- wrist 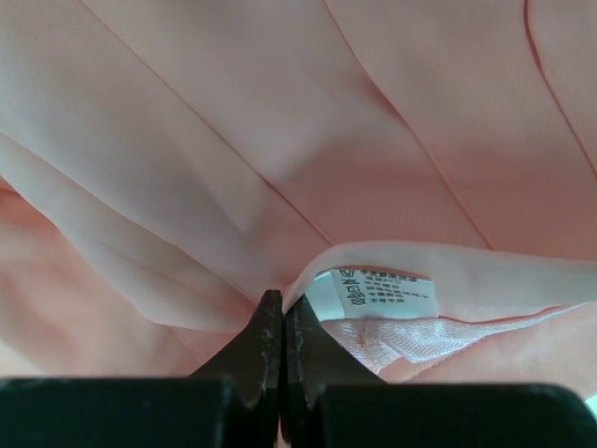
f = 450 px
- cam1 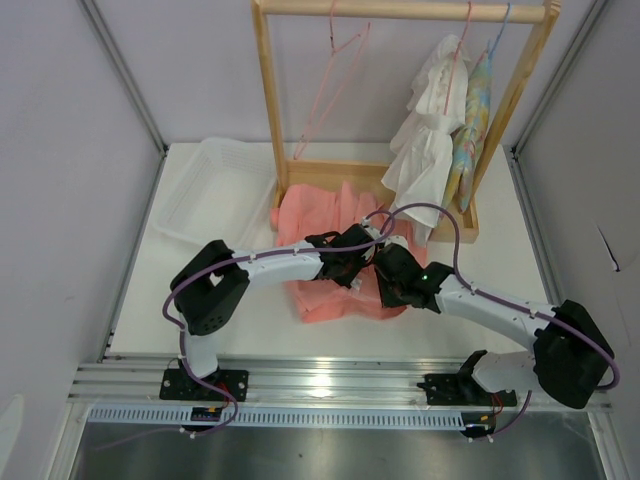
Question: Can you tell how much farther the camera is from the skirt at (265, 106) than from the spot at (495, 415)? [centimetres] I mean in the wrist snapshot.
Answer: 9.4 centimetres

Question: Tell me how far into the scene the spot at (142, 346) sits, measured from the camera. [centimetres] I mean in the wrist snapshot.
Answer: 16.5 centimetres

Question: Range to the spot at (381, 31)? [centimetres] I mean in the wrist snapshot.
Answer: 12.3 centimetres

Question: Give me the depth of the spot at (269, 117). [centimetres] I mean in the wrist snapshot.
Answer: 12.8 centimetres

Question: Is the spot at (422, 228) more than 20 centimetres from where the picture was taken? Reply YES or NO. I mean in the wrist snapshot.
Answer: NO

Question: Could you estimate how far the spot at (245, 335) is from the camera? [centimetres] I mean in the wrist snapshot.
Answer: 10.2 centimetres

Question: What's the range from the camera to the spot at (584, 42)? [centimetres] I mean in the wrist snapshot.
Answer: 12.9 centimetres

